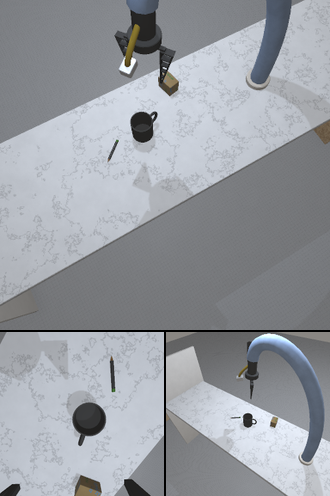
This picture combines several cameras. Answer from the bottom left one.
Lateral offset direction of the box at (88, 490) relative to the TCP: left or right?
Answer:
Right.
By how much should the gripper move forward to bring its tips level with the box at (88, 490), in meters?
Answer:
Approx. 0.257 m.
